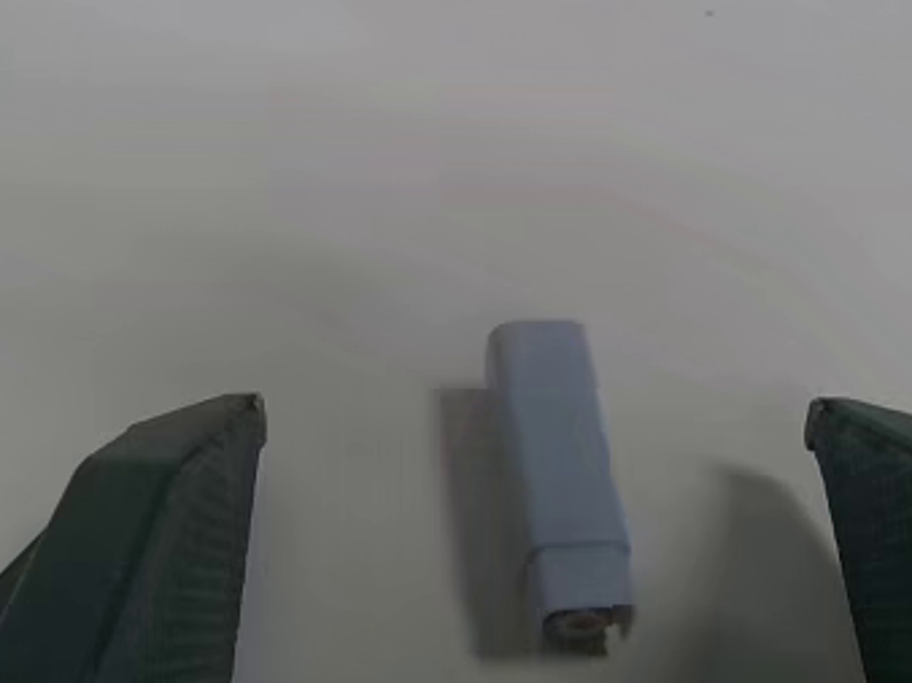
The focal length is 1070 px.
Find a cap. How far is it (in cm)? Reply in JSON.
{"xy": [562, 476], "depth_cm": 9.7}
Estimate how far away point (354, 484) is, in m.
0.11
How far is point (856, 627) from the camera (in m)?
0.09
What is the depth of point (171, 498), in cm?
7.5
